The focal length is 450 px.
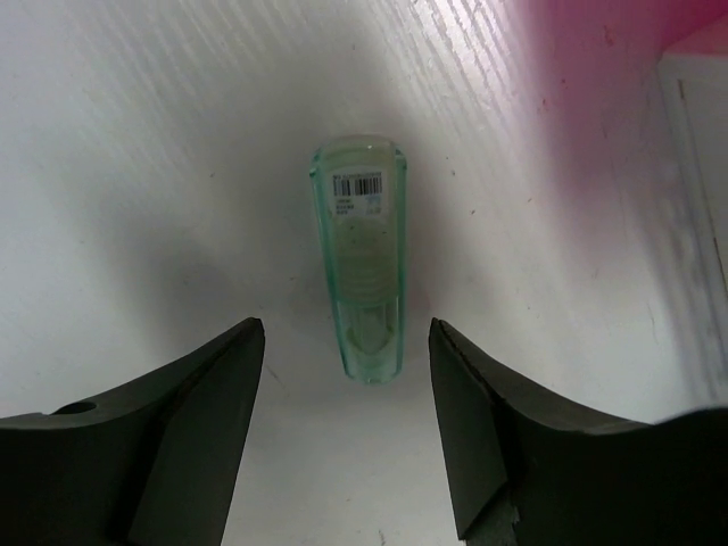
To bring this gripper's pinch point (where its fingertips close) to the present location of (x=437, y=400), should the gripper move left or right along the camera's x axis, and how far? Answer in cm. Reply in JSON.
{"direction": "right", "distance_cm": 2.8}

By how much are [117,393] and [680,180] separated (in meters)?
0.161

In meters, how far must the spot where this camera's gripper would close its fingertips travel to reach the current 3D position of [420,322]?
0.027

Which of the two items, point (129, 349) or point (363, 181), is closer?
point (363, 181)

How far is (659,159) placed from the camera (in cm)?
13.1

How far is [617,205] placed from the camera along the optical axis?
0.452 ft

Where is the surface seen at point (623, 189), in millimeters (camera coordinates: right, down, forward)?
(80, -28, 136)

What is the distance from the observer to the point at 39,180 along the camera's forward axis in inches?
5.20

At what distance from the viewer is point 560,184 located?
0.135 metres

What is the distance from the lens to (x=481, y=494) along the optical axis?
8.6 centimetres

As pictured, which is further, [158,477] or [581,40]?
[581,40]

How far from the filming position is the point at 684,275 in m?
0.150

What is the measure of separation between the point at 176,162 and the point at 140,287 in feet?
0.153

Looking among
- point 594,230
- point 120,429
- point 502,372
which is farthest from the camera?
point 594,230

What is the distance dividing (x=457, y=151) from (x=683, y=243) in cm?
8.3

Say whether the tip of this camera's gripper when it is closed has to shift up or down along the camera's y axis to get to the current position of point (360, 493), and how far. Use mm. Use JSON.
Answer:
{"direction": "down", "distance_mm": 80}

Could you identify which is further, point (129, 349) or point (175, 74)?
point (129, 349)

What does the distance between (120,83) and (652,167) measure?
155 mm

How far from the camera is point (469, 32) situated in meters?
0.115

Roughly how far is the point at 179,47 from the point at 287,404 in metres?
0.126

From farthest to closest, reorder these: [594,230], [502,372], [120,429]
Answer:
[594,230] > [502,372] > [120,429]

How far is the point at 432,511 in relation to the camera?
20.8 centimetres

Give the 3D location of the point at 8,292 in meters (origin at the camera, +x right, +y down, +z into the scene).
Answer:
(-0.121, 0.004, 0.150)

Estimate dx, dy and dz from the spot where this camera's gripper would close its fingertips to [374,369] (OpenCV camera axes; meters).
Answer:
(0.010, 0.015, 0.008)

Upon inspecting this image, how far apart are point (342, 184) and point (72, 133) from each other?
0.079 meters

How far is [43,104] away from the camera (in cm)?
12.2

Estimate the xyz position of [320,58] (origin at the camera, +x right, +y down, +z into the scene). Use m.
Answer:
(-0.012, -0.059, 0.118)
